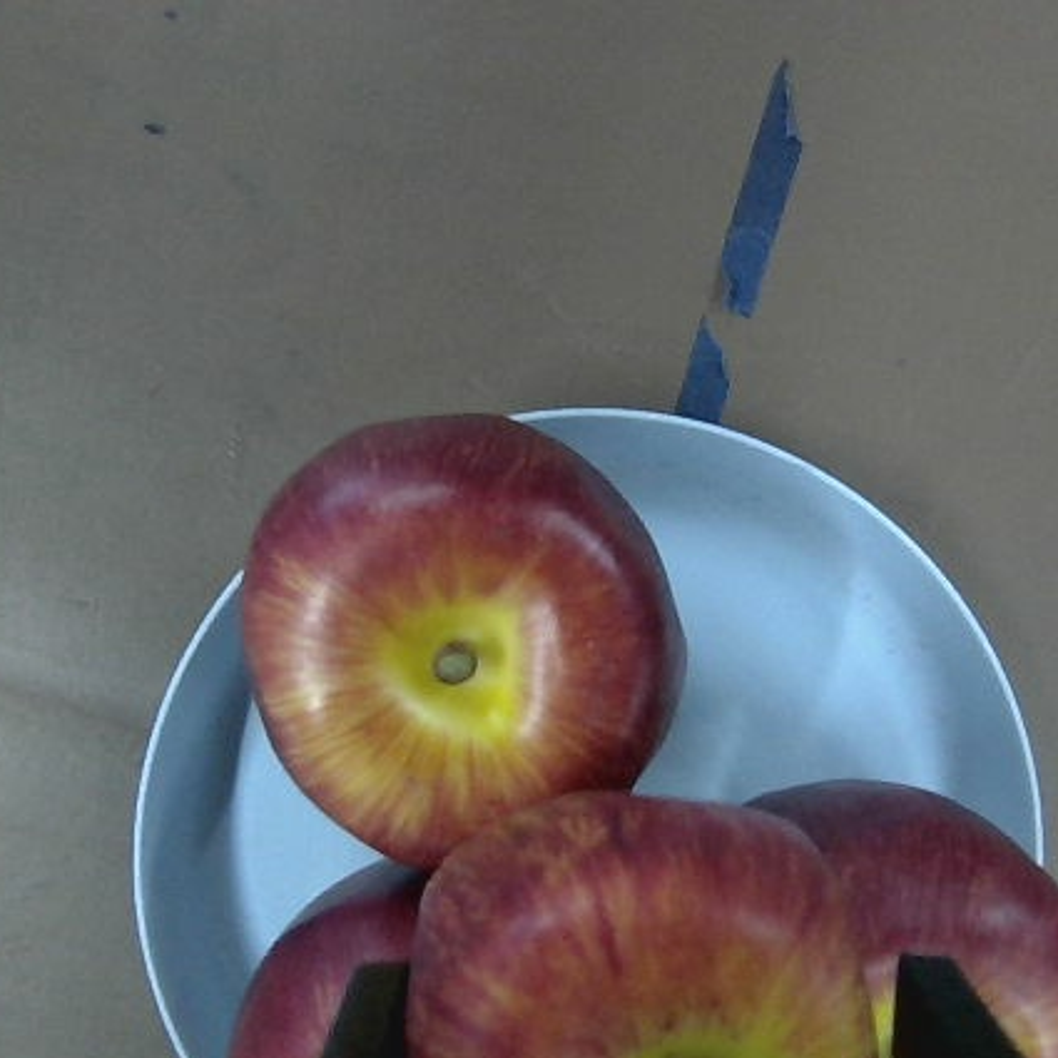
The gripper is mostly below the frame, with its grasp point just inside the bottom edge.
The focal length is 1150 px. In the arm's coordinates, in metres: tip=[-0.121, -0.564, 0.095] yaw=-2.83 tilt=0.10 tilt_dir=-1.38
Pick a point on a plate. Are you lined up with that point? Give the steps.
Plate: at (842, 660)
Spot straight below the gripper: (655, 1022)
Error right in the image ≈ 0.046 m
Error up in the image ≈ 0.045 m
Image right, in the arm's axes = (cos(yaw), sin(yaw)) = (cos(-2.83), sin(-2.83)) = (-0.952, -0.307)
Image up, in the arm's axes = (-sin(yaw), cos(yaw)) = (0.307, -0.952)
Move = error right * image right + error up * image up = 0.046 * (-0.952, -0.307) + 0.045 * (0.307, -0.952) = (-0.030, -0.057) m
New position = tip + move = (-0.121, -0.564) + (-0.030, -0.057) = (-0.151, -0.621) m
Length of the move = sqrt((-0.030)^2 + (-0.057)^2) = 0.064 m
Lined up (within 0.02 m)? 0.064 >= 0.02, so no
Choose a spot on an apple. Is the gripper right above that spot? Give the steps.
Apple: at (466, 636)
Spot straight below the gripper: (655, 1022)
Error right in the image ≈ -0.027 m
Error up in the image ≈ 0.054 m
Image right, in the arm's axes = (cos(yaw), sin(yaw)) = (cos(-2.83), sin(-2.83)) = (-0.952, -0.307)
Image up, in the arm's axes = (-sin(yaw), cos(yaw)) = (0.307, -0.952)
Move = error right * image right + error up * image up = -0.027 * (-0.952, -0.307) + 0.054 * (0.307, -0.952) = (0.042, -0.043) m
New position = tip + move = (-0.121, -0.564) + (0.042, -0.043) = (-0.079, -0.607) m
Length of the move = sqrt(0.042^2 + (-0.043)^2) = 0.060 m
Lined up (within 0.02 m)? 0.060 >= 0.02, so no
